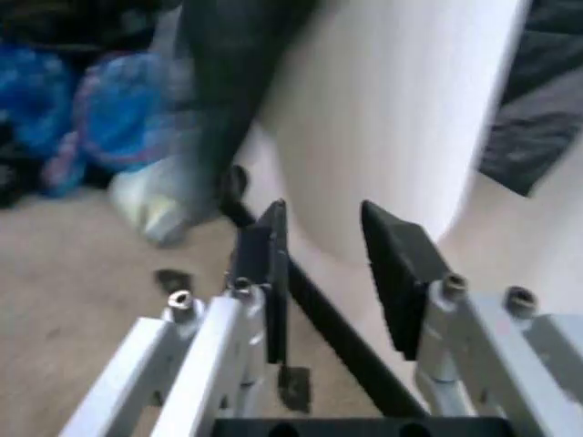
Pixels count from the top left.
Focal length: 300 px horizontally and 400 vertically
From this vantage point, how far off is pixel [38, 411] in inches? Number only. 11.0
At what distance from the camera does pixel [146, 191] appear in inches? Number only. 21.0
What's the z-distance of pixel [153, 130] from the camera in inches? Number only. 23.0
